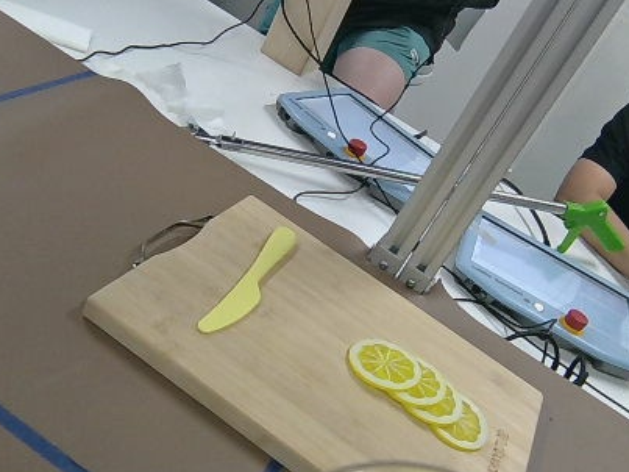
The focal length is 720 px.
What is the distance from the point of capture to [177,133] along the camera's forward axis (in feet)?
2.512

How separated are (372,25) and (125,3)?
23.70 inches

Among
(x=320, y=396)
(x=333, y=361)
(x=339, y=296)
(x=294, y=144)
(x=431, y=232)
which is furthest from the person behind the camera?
(x=294, y=144)

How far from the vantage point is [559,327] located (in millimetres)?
950

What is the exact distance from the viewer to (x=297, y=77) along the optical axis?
52.83 inches

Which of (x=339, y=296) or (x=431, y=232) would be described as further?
(x=431, y=232)

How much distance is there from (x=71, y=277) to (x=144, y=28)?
2.581ft

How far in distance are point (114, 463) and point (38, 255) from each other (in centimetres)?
18.3

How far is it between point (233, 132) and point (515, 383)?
587mm

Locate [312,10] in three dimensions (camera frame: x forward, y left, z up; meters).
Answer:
(1.300, 0.003, 0.409)

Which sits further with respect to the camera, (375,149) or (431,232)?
(375,149)

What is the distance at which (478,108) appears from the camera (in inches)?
24.62

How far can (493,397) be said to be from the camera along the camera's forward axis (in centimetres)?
61.3

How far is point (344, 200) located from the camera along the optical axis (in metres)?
1.028

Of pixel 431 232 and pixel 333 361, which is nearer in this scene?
pixel 333 361

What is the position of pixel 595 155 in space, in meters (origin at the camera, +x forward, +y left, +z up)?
(1.456, -0.572, 0.164)

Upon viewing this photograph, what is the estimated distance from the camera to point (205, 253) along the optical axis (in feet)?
1.949

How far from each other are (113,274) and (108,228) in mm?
55

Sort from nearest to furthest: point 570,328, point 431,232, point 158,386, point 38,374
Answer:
point 38,374 < point 158,386 < point 431,232 < point 570,328

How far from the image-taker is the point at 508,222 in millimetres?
1193

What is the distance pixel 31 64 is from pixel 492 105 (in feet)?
1.534

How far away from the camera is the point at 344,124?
46.52 inches

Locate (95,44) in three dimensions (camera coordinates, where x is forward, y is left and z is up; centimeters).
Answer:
(109.3, 33.0, 29.0)
